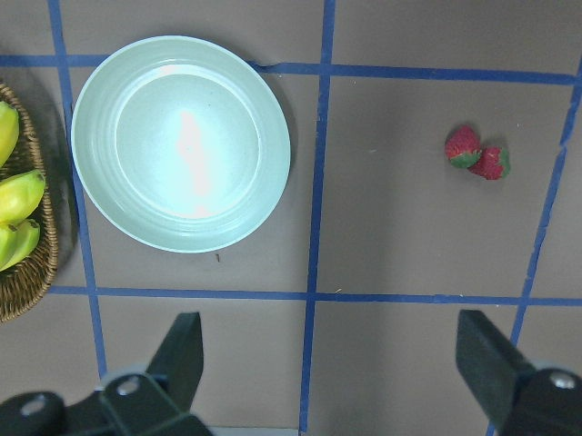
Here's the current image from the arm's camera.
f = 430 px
The plate at pixel [180, 133] is, relative to the gripper in this image, on the left.
The strawberry at pixel [461, 147] is, relative to the gripper in this image, on the right.
